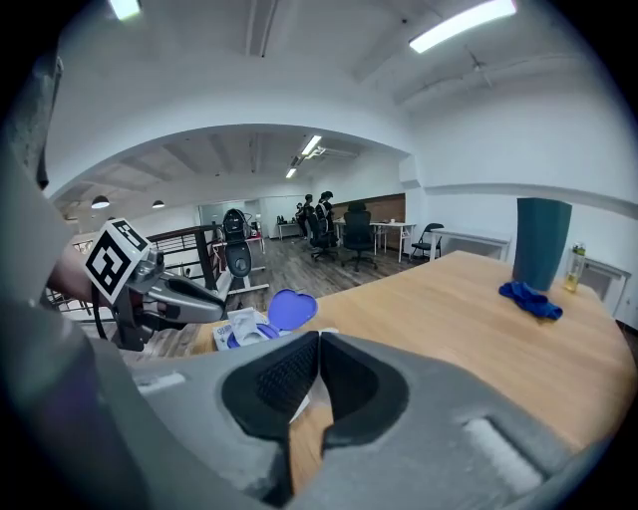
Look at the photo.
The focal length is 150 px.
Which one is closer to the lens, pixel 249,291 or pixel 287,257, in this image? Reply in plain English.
Pixel 249,291 is closer to the camera.
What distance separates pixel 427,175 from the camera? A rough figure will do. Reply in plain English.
It's 234 centimeters away.
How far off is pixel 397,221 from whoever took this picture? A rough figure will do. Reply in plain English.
About 337 centimeters.
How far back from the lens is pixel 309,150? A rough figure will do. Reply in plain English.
Maybe 362 centimeters.
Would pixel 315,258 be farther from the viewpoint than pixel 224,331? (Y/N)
Y
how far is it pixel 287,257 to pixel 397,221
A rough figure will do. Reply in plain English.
Roughly 283 centimeters in a straight line.
